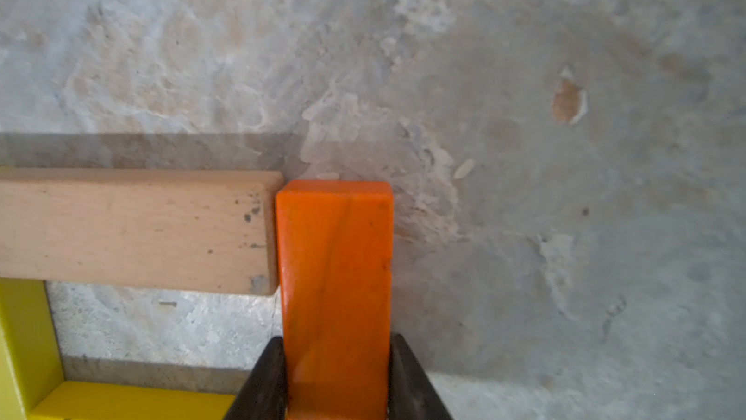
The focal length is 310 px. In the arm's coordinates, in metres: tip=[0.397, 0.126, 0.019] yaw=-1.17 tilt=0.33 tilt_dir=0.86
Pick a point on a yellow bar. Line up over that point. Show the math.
Yellow bar: at (84, 406)
Spot straight below the gripper: (334, 349)
Error right in the picture: about -0.089 m
Error up in the picture: about -0.030 m
Picture right, in the arm's axes = (cos(yaw), sin(yaw)) = (cos(-1.17), sin(-1.17)) = (0.390, -0.921)
Picture up, in the arm's axes = (-sin(yaw), cos(yaw)) = (0.921, 0.390)
Move = error right * picture right + error up * picture up = -0.089 * (0.390, -0.921) + (-0.030) * (0.921, 0.390) = (-0.062, 0.070) m
New position = tip + move = (0.397, 0.126) + (-0.062, 0.070) = (0.335, 0.196) m
Distance to move = sqrt((-0.062)^2 + 0.070^2) = 0.094 m
Already lined up (within 0.02 m)? 0.094 >= 0.02, so no
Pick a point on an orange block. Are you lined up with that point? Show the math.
Orange block: at (335, 217)
Spot straight below the gripper: (334, 349)
Error right in the picture: about 0.002 m
Error up in the picture: about 0.043 m
Picture right, in the arm's axes = (cos(yaw), sin(yaw)) = (cos(-1.17), sin(-1.17)) = (0.390, -0.921)
Picture up, in the arm's axes = (-sin(yaw), cos(yaw)) = (0.921, 0.390)
Move = error right * picture right + error up * picture up = 0.002 * (0.390, -0.921) + 0.043 * (0.921, 0.390) = (0.040, 0.015) m
New position = tip + move = (0.397, 0.126) + (0.040, 0.015) = (0.437, 0.141) m
Distance to move = sqrt(0.040^2 + 0.015^2) = 0.043 m
Lined up (within 0.02 m)? 0.043 >= 0.02, so no
